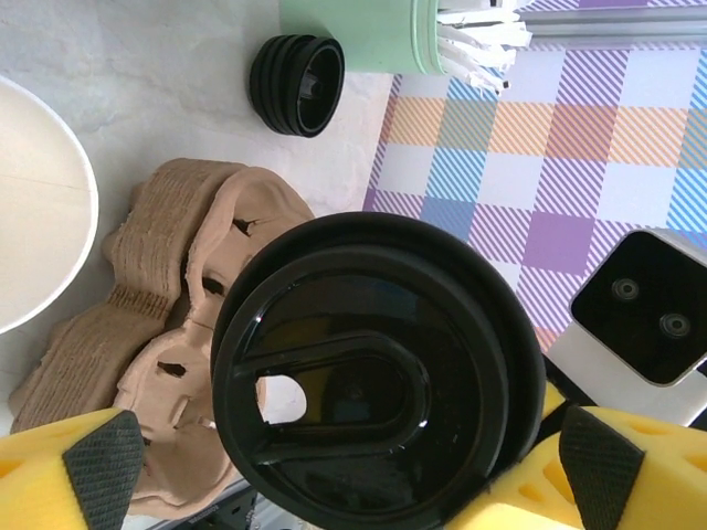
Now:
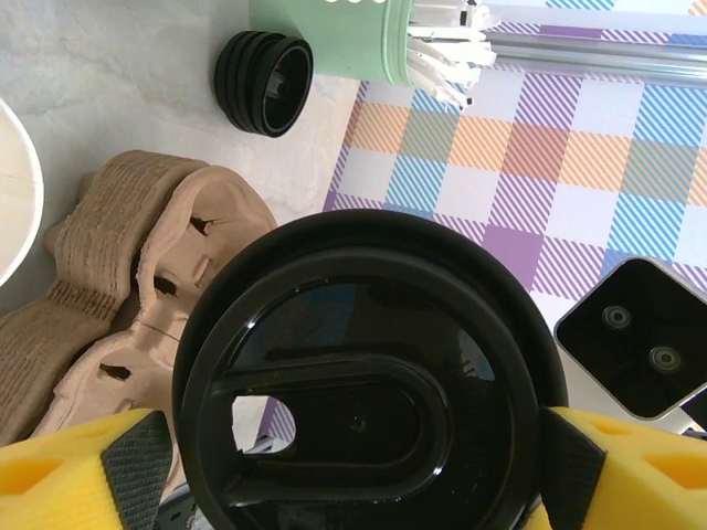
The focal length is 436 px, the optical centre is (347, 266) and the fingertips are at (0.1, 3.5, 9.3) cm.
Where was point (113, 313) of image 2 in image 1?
[166, 312]
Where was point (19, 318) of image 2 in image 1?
[84, 320]
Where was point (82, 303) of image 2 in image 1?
[138, 304]
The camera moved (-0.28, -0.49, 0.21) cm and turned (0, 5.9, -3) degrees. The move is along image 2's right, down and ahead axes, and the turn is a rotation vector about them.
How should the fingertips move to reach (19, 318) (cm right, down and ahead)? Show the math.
In image 1: (84, 320)
Lens distortion: small
Without the rotation = (84, 320) rotated by (0, -5.9, 3) degrees = (16, 308)
Shift in y = 308 - 318 = -10 px
Pixels from centre = 308 - 266 = 42 px
Depth = (focal length * move down - pixels from centre * move ahead) / shift = (436 * (-0.49) - 42 * 0.21) / (-10) = (-213.64 - 8.82) / (-10) = -222.46 / (-10) = 22.2 cm
Right of the camera: about -16.9 cm
Down from the camera: about 2.7 cm
Offset = (right, down, depth) - fingertips = (-16.9, 2.7, 22.2) - (0.1, 3.5, 9.3) = (-17.0, -0.8, 12.9) cm
Between the fingers? no
